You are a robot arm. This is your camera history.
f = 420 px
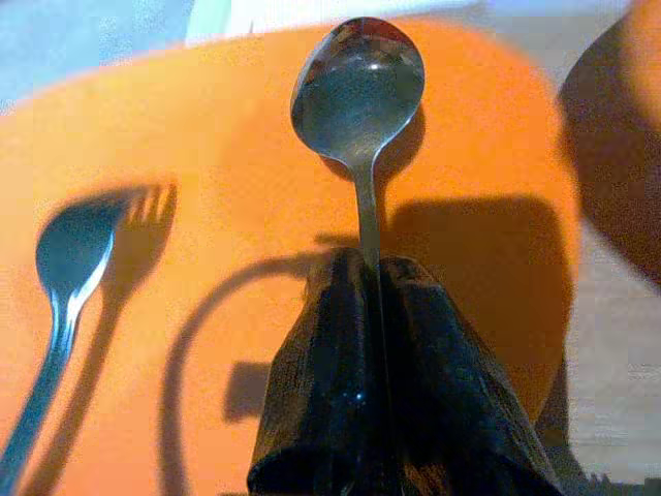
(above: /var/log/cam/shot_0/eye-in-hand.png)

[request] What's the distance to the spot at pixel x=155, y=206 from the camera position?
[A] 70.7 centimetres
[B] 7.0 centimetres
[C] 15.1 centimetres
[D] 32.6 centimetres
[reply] C
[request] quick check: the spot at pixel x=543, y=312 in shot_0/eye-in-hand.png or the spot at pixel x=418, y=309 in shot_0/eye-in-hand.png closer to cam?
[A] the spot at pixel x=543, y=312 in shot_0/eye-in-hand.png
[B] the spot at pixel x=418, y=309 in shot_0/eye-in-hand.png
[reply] B
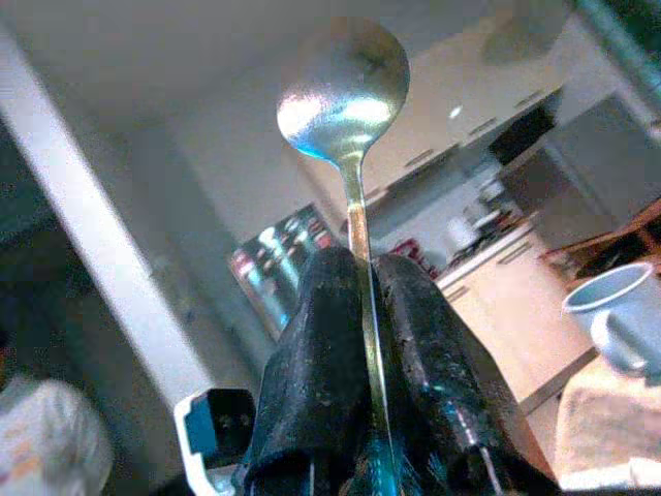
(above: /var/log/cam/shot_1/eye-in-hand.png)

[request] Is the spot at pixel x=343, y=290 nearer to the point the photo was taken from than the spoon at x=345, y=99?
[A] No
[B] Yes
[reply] B
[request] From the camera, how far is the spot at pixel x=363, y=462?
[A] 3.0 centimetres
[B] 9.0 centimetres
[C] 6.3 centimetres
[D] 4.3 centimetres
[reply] C
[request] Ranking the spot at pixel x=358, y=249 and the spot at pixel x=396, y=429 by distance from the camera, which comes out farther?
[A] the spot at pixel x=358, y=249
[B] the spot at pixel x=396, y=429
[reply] A
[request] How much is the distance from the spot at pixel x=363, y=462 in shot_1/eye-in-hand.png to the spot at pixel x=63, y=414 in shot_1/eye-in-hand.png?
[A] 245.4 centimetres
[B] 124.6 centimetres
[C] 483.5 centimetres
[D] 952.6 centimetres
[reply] B
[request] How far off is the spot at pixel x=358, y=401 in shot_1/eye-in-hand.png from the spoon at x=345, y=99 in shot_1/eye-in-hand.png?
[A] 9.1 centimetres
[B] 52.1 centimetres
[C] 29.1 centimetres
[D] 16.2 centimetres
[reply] A
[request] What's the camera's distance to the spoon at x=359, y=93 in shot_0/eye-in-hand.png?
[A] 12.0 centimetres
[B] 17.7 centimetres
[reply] A
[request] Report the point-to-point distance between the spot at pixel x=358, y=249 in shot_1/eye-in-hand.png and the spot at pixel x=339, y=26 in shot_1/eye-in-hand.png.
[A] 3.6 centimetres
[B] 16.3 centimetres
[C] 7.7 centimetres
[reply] C
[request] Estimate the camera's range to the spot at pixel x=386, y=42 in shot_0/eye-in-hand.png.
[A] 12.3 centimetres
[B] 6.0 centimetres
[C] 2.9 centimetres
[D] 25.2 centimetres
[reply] A
